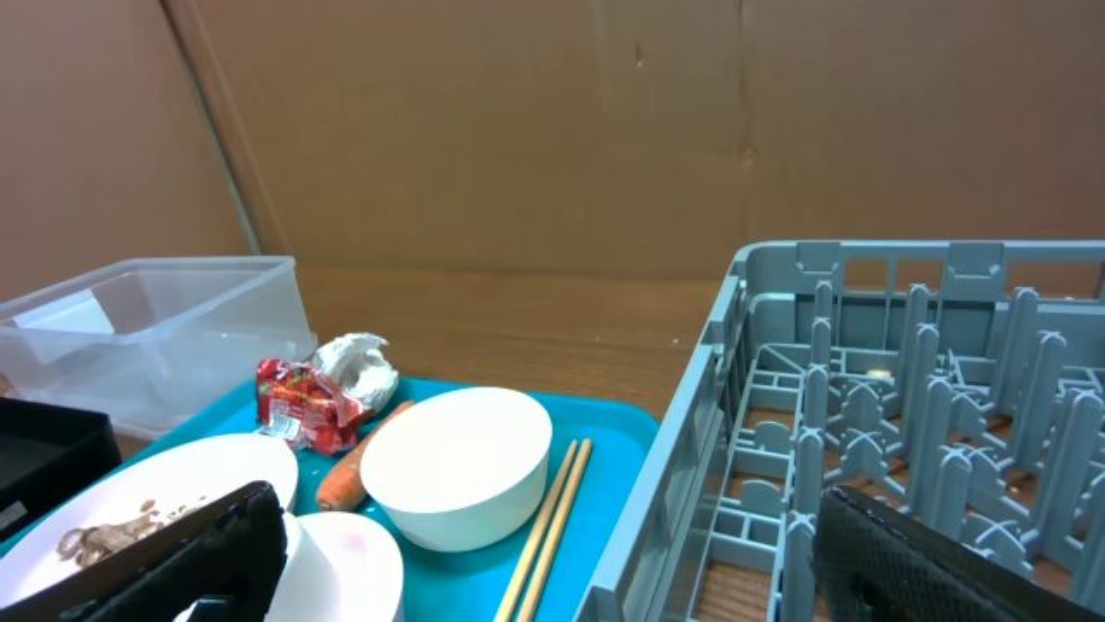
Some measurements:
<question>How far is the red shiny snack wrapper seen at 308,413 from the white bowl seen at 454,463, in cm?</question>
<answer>Close to 17.7 centimeters.</answer>
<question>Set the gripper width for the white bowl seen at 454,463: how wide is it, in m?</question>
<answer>0.112 meters, roughly.</answer>
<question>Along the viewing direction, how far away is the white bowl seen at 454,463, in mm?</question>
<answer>It's roughly 345 millimeters from the lens.</answer>
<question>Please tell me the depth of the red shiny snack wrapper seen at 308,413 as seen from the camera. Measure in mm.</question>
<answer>I'd estimate 455 millimeters.</answer>
